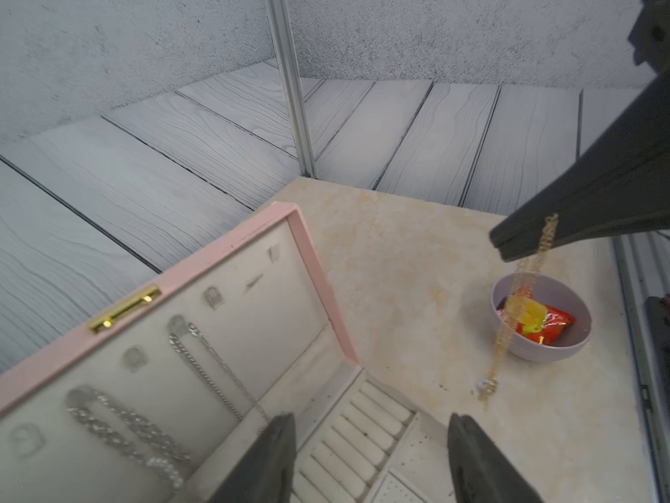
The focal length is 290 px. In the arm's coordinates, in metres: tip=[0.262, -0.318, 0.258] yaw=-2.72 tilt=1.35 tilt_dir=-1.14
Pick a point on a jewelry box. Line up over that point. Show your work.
Jewelry box: pixel (130, 416)
Spot straight below the gripper: below the picture
Offset right in the picture ≈ -0.131 m
Offset up in the picture ≈ 0.030 m
Picture right, in the arm's axes = (cos(yaw), sin(yaw)) = (cos(-2.72), sin(-2.72)) = (-0.912, -0.409)
Picture up, in the arm's axes = (-sin(yaw), cos(yaw)) = (0.409, -0.912)
Move = offset right × picture right + offset up × picture up = -0.131 × (-0.912, -0.409) + 0.030 × (0.409, -0.912) = (0.132, 0.026) m
Target = tip + move = (0.262, -0.318) + (0.132, 0.026) = (0.394, -0.292) m
Distance to move = √(0.132² + 0.026²) = 0.135 m
Lined up before moving (within 0.02 m)? 0.135 ≥ 0.02, so no
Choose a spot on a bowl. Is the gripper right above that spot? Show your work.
Bowl: pixel (551, 292)
Spot straight below the gripper: below the picture
Offset right in the picture ≈ 0.237 m
Offset up in the picture ≈ 0.228 m
Picture right, in the arm's axes = (cos(yaw), sin(yaw)) = (cos(-2.72), sin(-2.72)) = (-0.912, -0.409)
Picture up, in the arm's axes = (-sin(yaw), cos(yaw)) = (0.409, -0.912)
Move = offset right × picture right + offset up × picture up = 0.237 × (-0.912, -0.409) + 0.228 × (0.409, -0.912) = (-0.123, -0.305) m
Target = tip + move = (0.262, -0.318) + (-0.123, -0.305) = (0.139, -0.623) m
Distance to move = √((-0.123)² + (-0.305)²) = 0.329 m
Lined up (within 0.02 m)? 0.329 ≥ 0.02, so no
